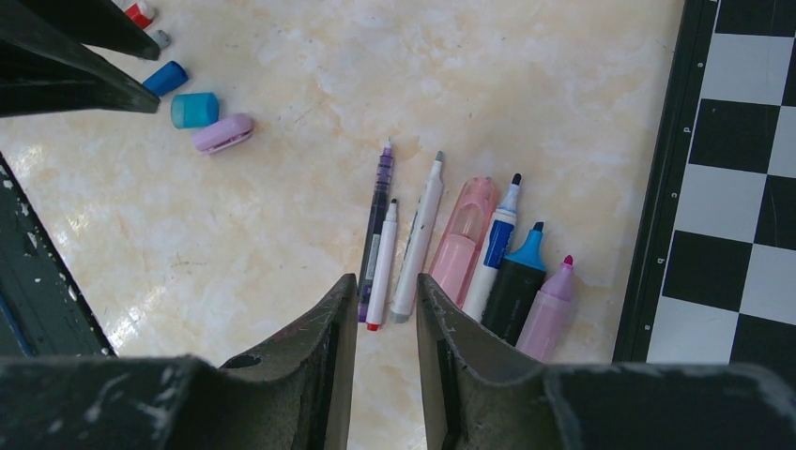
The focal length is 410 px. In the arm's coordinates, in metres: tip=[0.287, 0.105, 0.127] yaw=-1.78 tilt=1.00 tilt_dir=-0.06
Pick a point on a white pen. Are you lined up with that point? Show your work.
White pen: pixel (402, 307)
Where the gripper would land if lowered vertically: (431, 279)
Gap right in the image ≈ -0.017 m
Gap up in the image ≈ -0.017 m
Image right, in the arm's axes = (cos(yaw), sin(yaw)) = (cos(-1.78), sin(-1.78)) = (-0.208, -0.978)
Image up, in the arm's axes = (-sin(yaw), cos(yaw)) = (0.978, -0.208)
Move = gap right × image right + gap up × image up = -0.017 × (-0.208, -0.978) + (-0.017) × (0.978, -0.208) = (-0.013, 0.020) m
Target = tip + move = (0.287, 0.105) + (-0.013, 0.020) = (0.274, 0.125) m
Distance to move = √((-0.013)² + 0.020²) = 0.024 m
Lined up (within 0.02 m)? 0.024 ≥ 0.02, so no
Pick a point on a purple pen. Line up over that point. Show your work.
Purple pen: pixel (379, 202)
Where the gripper would land if lowered vertically: (431, 279)
Gap right in the image ≈ -0.033 m
Gap up in the image ≈ 0.050 m
Image right, in the arm's axes = (cos(yaw), sin(yaw)) = (cos(-1.78), sin(-1.78)) = (-0.208, -0.978)
Image up, in the arm's axes = (-sin(yaw), cos(yaw)) = (0.978, -0.208)
Move = gap right × image right + gap up × image up = -0.033 × (-0.208, -0.978) + 0.050 × (0.978, -0.208) = (0.056, 0.022) m
Target = tip + move = (0.287, 0.105) + (0.056, 0.022) = (0.343, 0.127) m
Distance to move = √(0.056² + 0.022²) = 0.060 m
Lined up before the move (within 0.02 m)? 0.060 ≥ 0.02, so no
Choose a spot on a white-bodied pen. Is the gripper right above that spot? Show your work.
White-bodied pen: pixel (504, 216)
Where the gripper would land if lowered vertically: (431, 279)
Gap right in the image ≈ 0.046 m
Gap up in the image ≈ 0.038 m
Image right, in the arm's axes = (cos(yaw), sin(yaw)) = (cos(-1.78), sin(-1.78)) = (-0.208, -0.978)
Image up, in the arm's axes = (-sin(yaw), cos(yaw)) = (0.978, -0.208)
Move = gap right × image right + gap up × image up = 0.046 × (-0.208, -0.978) + 0.038 × (0.978, -0.208) = (0.028, -0.053) m
Target = tip + move = (0.287, 0.105) + (0.028, -0.053) = (0.315, 0.052) m
Distance to move = √(0.028² + (-0.053)²) = 0.060 m
Lined up (within 0.02 m)? 0.060 ≥ 0.02, so no
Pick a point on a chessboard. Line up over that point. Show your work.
Chessboard: pixel (709, 313)
Where the gripper would land if lowered vertically: (431, 279)
Gap right in the image ≈ 0.146 m
Gap up in the image ≈ -0.016 m
Image right, in the arm's axes = (cos(yaw), sin(yaw)) = (cos(-1.78), sin(-1.78)) = (-0.208, -0.978)
Image up, in the arm's axes = (-sin(yaw), cos(yaw)) = (0.978, -0.208)
Move = gap right × image right + gap up × image up = 0.146 × (-0.208, -0.978) + (-0.016) × (0.978, -0.208) = (-0.046, -0.139) m
Target = tip + move = (0.287, 0.105) + (-0.046, -0.139) = (0.241, -0.034) m
Distance to move = √((-0.046)² + (-0.139)²) = 0.146 m
Lined up before the move (within 0.02 m)? 0.146 ≥ 0.02, so no
